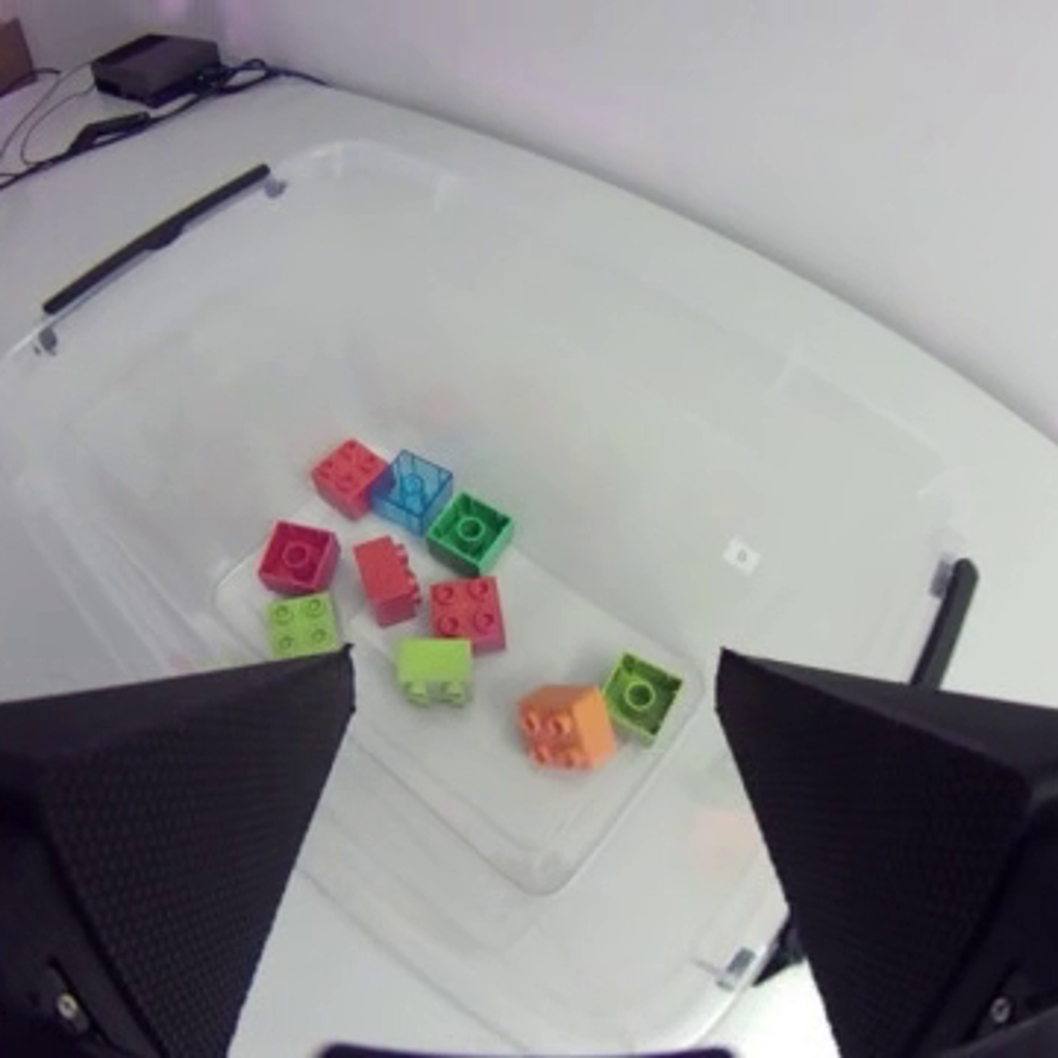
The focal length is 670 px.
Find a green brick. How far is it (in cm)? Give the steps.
Location: (468, 533)
Edge pixels: (438, 514), (497, 554)
Apparent span = sqrt((497 - 438)^2 + (554 - 514)^2) = 71 px
Real span: about 3.5 cm
Depth = focal length * real span / apparent span = 670 * 3.5 / 71 = 33.0 cm
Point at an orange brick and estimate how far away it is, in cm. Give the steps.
Location: (565, 730)
Edge pixels: (521, 727), (609, 727)
Apparent span = 609 - 521 = 88 px
Real span: about 3.7 cm
Depth = focal length * real span / apparent span = 670 * 3.7 / 88 = 28.2 cm
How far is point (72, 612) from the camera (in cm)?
30.4
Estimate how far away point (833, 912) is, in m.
0.068
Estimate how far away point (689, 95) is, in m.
0.459
